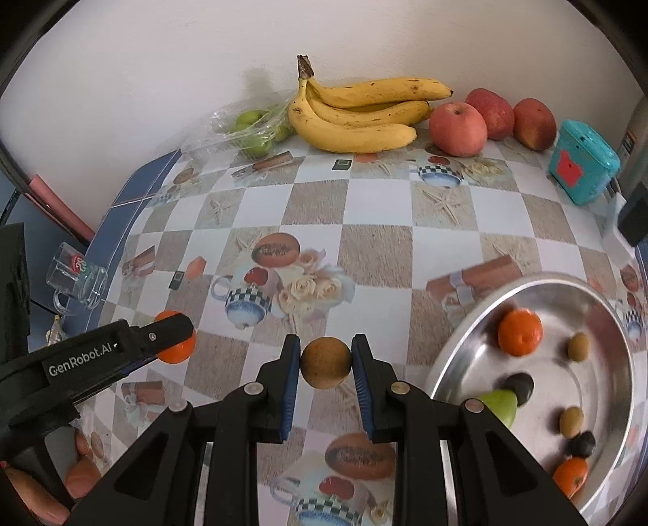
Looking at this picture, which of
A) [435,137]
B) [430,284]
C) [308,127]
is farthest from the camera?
[308,127]

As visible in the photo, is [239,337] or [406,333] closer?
[406,333]

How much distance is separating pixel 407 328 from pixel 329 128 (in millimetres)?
244

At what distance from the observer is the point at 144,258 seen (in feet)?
1.00

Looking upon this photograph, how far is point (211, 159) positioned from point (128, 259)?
0.23 meters

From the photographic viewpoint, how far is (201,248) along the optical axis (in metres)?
0.28

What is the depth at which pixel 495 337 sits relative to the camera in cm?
15.2

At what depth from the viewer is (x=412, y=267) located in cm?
20.0

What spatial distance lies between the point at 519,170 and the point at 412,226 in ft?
0.59

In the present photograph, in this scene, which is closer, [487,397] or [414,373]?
[487,397]

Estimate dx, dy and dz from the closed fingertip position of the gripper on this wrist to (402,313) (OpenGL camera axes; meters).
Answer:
(0.061, 0.009, -0.057)

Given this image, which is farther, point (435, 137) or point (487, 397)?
point (435, 137)

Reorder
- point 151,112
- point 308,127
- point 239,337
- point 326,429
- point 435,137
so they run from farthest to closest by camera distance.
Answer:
point 151,112 → point 308,127 → point 435,137 → point 239,337 → point 326,429

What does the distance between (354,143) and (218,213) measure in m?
0.19

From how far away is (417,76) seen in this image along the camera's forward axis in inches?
10.32

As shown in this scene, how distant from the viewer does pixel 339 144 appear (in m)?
0.27

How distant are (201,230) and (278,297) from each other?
156 millimetres

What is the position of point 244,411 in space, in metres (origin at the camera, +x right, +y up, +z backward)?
(-0.024, -0.041, -0.066)

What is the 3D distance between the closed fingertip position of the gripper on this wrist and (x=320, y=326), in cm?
7.1

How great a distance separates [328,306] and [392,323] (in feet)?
0.18

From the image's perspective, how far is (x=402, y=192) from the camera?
0.768 ft

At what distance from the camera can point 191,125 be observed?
408 mm

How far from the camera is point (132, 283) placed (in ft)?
0.95

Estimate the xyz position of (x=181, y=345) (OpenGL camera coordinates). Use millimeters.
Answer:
(-97, -46, -146)

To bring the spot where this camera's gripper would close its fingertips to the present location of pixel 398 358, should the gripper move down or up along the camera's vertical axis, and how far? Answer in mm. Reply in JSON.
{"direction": "down", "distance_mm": 23}

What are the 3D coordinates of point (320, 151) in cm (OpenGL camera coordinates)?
(-0.3, 16.8, -30.0)

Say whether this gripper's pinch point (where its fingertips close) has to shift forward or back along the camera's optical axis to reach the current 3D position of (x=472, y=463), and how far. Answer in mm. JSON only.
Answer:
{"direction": "back", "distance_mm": 84}
